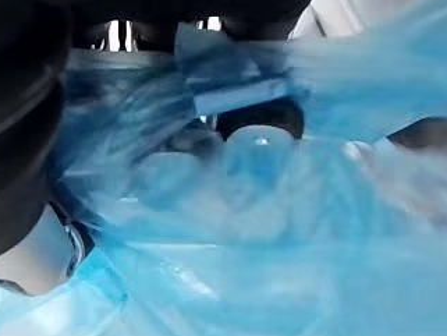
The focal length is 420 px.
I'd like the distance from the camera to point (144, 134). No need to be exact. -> It's about 104 millimetres away.
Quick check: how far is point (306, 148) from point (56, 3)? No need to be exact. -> They're about 98 millimetres apart.
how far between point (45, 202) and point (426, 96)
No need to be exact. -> Best guess: 123 millimetres.
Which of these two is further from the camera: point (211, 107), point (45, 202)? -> The farther one is point (211, 107).
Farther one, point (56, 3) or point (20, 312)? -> Point (20, 312).
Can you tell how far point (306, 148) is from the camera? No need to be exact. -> Its depth is about 140 millimetres.
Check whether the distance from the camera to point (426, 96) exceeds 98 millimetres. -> Yes.
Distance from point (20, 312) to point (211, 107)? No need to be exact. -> About 89 millimetres.
